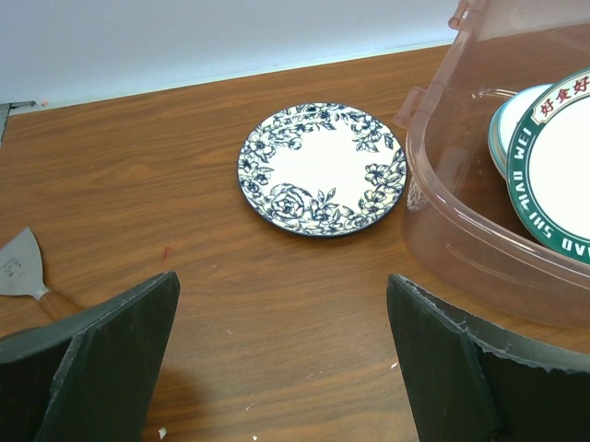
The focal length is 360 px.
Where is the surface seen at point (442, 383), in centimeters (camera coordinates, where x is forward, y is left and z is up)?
(9.2, -3.7, -4.1)

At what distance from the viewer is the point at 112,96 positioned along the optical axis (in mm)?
567

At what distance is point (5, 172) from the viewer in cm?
49.3

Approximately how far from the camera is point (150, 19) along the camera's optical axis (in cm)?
50.9

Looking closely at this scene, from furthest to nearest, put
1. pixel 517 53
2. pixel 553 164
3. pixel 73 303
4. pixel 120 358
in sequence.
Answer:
pixel 517 53, pixel 73 303, pixel 553 164, pixel 120 358

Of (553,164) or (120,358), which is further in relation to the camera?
(553,164)

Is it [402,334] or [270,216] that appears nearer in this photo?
[402,334]

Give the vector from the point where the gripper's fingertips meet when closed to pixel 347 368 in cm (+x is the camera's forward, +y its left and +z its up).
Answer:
(21.1, -5.4, -12.1)

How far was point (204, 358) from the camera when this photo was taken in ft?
1.202

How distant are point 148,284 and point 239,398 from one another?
0.266 metres

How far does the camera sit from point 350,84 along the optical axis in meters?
0.568

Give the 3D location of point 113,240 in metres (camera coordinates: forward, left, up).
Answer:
(0.436, 0.229, -0.021)

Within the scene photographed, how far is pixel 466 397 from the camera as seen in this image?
79mm

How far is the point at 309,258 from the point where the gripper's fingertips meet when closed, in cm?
27.2

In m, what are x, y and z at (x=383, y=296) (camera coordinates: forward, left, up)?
(0.395, -0.091, -0.079)

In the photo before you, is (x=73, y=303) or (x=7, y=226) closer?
(x=73, y=303)

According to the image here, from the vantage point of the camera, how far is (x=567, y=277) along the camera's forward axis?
0.797ft

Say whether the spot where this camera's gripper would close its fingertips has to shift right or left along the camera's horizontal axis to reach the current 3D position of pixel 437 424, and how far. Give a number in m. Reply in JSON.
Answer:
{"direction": "right", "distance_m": 0.045}

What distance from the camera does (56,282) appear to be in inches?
16.18

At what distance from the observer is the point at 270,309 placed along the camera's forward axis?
39.0cm

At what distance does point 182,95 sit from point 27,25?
0.691ft

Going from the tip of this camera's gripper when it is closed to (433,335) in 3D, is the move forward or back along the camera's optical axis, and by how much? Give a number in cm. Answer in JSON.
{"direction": "back", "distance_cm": 5.0}

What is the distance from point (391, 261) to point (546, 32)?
0.382m

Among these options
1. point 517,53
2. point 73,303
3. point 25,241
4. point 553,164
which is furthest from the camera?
point 517,53

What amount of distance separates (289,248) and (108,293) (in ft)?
0.695

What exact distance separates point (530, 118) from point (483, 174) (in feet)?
0.407

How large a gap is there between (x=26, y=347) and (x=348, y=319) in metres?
0.336
